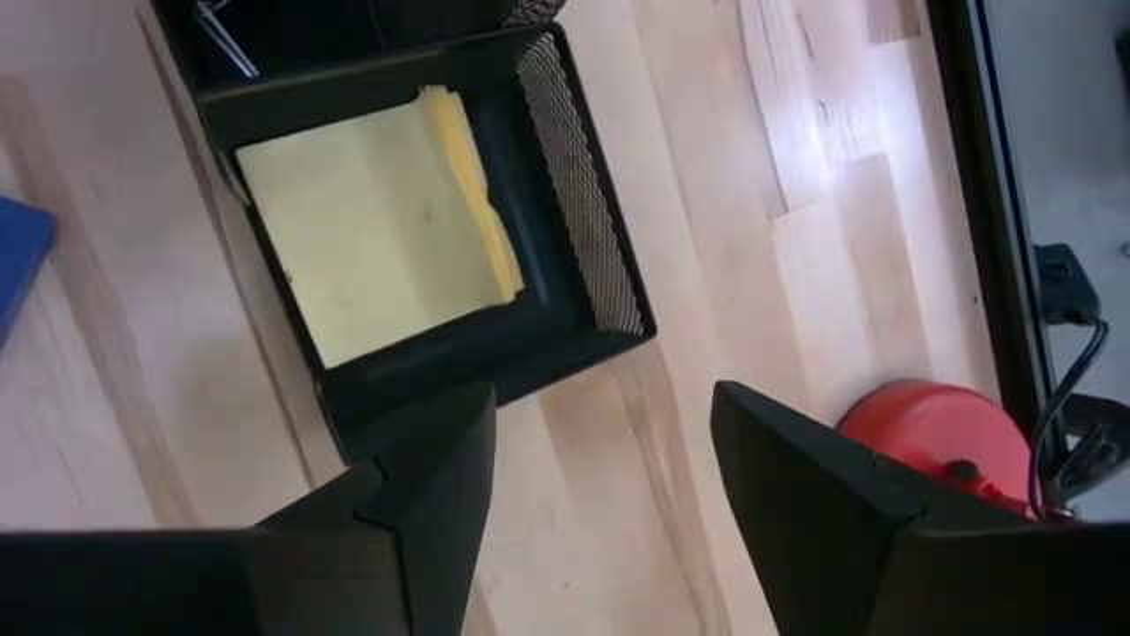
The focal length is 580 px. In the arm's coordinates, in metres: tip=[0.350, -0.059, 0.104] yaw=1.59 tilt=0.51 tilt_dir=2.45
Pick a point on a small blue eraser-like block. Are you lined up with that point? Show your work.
Small blue eraser-like block: pixel (25, 223)
Going straight down, the gripper lands at: (487, 371)
Error right in the picture ≈ -0.135 m
Error up in the picture ≈ 0.046 m
Picture right, in the arm's axes = (cos(yaw), sin(yaw)) = (cos(1.59), sin(1.59)) = (-0.019, 1.000)
Picture up, in the arm's axes = (-sin(yaw), cos(yaw)) = (-1.000, -0.019)
Move = error right * picture right + error up * picture up = -0.135 * (-0.019, 1.000) + 0.046 * (-1.000, -0.019) = (-0.043, -0.136) m
Goal = tip + move = (0.350, -0.059) + (-0.043, -0.136) = (0.307, -0.195) m
Length of the move = sqrt((-0.043)^2 + (-0.136)^2) = 0.143 m
Lined up (within 0.02 m)? 0.143 >= 0.02, so no
